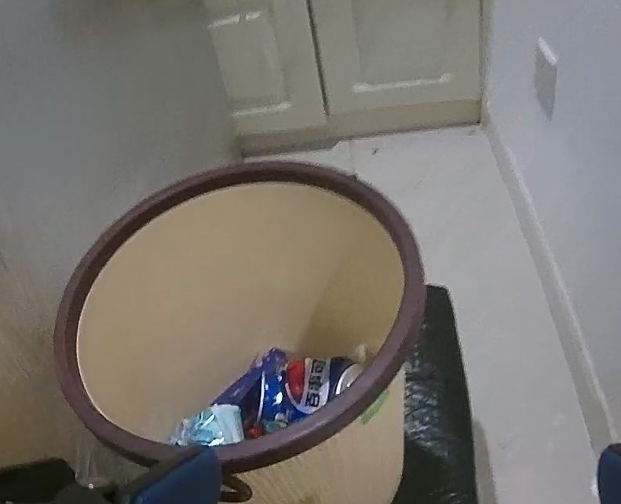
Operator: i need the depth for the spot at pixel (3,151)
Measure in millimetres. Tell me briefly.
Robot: That's 423 mm.
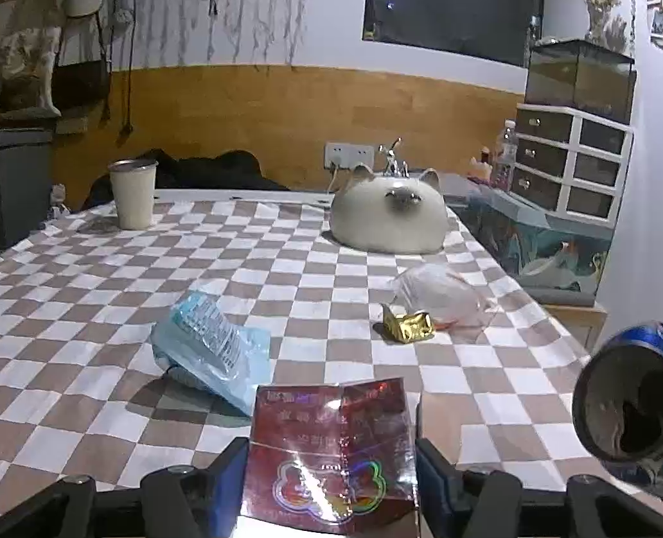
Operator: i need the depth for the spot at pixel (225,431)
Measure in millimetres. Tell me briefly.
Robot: That's 287 mm.
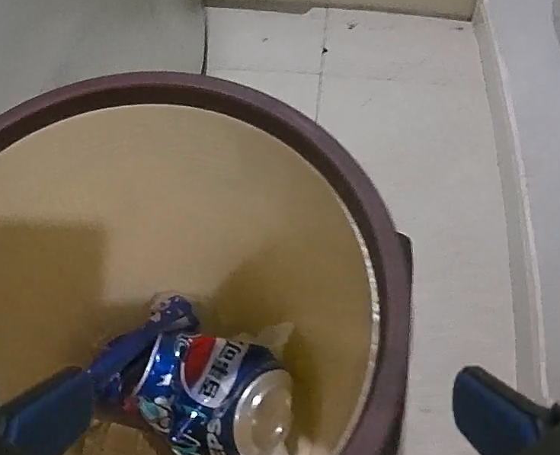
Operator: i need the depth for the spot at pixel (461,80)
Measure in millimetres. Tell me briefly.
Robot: That's 979 mm.
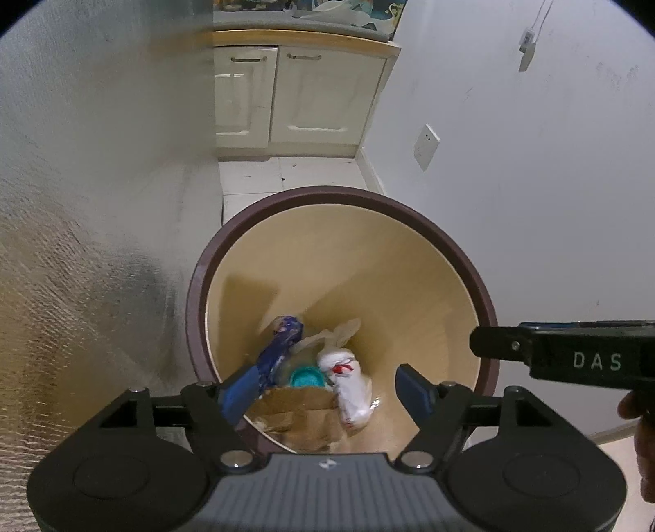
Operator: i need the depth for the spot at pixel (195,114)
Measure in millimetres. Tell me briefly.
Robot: That's 474 mm.
